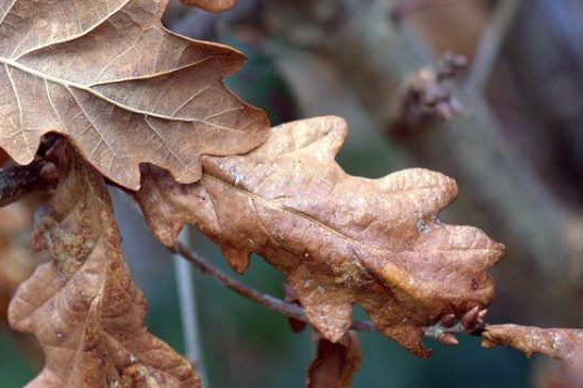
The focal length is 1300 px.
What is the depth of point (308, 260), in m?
0.26
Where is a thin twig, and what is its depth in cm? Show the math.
Position in the image: (296, 308)
Opposite edges: (172, 249), (476, 334)
Apparent span = √((476 − 172)² + (334 − 249)²) = 316 px
True span ≈ 6.7 cm
Distance from the camera = focal length × true span / apparent span = 1300 × 6.7 / 316 = 27.6 cm
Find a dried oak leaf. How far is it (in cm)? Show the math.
Position in the image: (335, 230)
Opposite edges: (146, 169), (492, 286)
Apparent span = √((492 − 146)² + (286 − 169)²) = 365 px
True span ≈ 7.4 cm
Distance from the camera = focal length × true span / apparent span = 1300 × 7.4 / 365 = 26.4 cm
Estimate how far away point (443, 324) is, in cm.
26.0
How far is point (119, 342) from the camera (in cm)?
27.3
